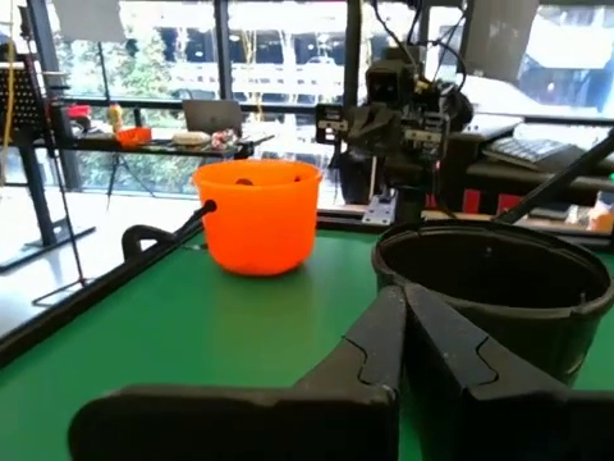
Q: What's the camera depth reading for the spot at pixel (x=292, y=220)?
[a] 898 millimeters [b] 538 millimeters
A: b
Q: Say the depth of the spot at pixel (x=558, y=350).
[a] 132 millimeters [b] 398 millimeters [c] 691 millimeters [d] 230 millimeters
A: d
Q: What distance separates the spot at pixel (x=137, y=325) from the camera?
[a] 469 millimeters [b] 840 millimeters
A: a
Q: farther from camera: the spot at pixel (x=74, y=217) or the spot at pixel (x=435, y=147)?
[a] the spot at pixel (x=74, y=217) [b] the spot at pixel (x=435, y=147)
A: a
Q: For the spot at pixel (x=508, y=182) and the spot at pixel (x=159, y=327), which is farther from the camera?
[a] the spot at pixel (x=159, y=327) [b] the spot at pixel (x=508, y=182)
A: b
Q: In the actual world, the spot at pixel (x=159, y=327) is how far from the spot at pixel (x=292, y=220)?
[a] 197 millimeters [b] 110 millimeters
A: a
